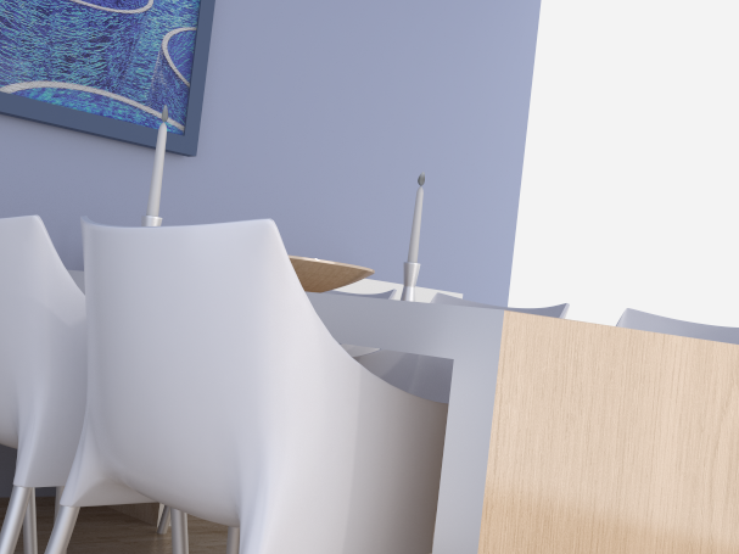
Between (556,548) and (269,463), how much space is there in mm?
402

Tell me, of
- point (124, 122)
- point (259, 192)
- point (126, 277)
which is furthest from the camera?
point (259, 192)

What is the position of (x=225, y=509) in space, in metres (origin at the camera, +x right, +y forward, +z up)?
(-0.18, 1.33, -0.29)

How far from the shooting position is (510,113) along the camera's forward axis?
5.08 metres

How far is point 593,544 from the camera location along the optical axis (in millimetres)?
1471

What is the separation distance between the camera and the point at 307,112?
4183 millimetres

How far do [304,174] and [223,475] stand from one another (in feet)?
9.68

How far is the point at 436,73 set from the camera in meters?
4.70

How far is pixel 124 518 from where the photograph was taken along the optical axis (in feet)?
10.8

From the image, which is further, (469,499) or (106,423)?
(106,423)

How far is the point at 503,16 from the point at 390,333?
3.83m

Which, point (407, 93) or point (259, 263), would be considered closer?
point (259, 263)

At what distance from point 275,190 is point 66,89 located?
3.22 feet

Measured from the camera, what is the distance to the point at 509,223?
5113mm

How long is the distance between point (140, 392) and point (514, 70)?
3990mm

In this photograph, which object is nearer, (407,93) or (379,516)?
(379,516)

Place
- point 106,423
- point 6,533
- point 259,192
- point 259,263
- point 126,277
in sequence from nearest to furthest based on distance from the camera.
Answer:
point 259,263
point 126,277
point 106,423
point 6,533
point 259,192

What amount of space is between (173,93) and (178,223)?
458mm

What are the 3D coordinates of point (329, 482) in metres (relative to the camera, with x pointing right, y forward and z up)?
(-0.05, 1.33, -0.25)

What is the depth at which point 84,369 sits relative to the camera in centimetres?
173

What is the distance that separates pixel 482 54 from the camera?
492cm

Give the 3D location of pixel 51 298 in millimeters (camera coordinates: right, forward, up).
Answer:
(-507, 1689, -35)

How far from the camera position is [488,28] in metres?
4.94
